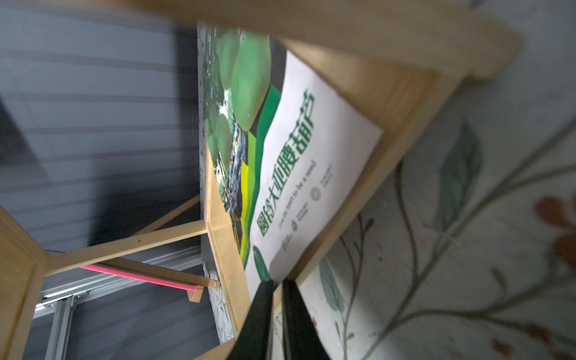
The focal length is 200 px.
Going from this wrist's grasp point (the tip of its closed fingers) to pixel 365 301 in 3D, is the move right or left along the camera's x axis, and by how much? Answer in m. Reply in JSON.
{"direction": "right", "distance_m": 0.037}

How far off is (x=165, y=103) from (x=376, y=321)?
1.498 feet

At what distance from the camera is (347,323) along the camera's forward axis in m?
0.101

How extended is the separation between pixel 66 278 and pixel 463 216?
872mm

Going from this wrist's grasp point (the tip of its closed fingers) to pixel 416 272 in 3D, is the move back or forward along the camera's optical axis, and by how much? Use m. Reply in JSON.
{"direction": "back", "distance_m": 0.028}

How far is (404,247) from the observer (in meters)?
0.070

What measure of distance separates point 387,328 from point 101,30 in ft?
1.507

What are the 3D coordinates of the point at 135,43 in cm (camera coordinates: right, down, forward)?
(-23.2, -20.0, 32.6)

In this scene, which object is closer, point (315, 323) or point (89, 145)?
point (315, 323)

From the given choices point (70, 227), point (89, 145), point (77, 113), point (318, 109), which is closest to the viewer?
point (318, 109)

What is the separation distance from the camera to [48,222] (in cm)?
44.7

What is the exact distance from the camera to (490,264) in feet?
0.168

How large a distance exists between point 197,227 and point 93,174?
300 millimetres

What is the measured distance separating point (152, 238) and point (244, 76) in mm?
273

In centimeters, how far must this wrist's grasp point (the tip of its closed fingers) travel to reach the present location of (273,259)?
1.4

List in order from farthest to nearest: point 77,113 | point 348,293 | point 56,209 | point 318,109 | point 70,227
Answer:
point 70,227 > point 56,209 > point 77,113 > point 348,293 > point 318,109

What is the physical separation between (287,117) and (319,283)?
3.53 inches

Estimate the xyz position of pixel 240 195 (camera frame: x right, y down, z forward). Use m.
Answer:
(-0.025, 0.011, 0.128)

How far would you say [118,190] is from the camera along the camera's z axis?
18.71 inches

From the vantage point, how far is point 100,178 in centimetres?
44.0

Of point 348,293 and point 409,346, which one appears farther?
point 348,293

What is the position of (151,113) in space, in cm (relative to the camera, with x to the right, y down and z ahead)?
(-25.4, -11.7, 40.2)

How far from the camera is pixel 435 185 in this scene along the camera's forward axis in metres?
0.059

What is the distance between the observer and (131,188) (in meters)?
0.489

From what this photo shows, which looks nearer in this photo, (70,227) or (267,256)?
(267,256)

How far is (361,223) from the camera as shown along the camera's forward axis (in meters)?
0.085

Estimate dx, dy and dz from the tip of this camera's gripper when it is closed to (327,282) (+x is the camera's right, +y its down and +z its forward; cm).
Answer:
(2.6, 0.3, 1.5)
